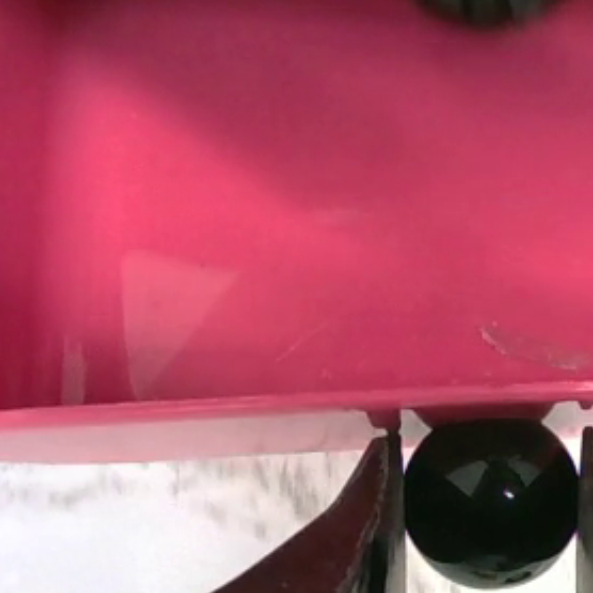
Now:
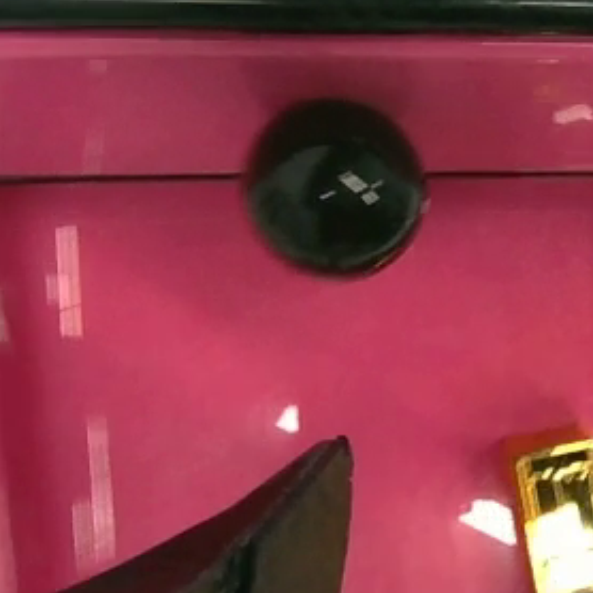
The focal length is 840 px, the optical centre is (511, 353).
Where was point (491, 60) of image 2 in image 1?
out of view
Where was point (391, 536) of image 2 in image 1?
hidden
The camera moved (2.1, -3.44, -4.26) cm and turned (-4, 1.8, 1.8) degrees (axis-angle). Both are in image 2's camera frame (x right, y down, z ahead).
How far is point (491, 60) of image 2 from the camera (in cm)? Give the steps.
Match in image 1: out of view, so can't triangulate
Depth by eye ≈ 12.4 cm
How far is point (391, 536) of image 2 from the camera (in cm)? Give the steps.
Match in image 1: hidden, so can't triangulate
Depth by eye ≈ 23.1 cm
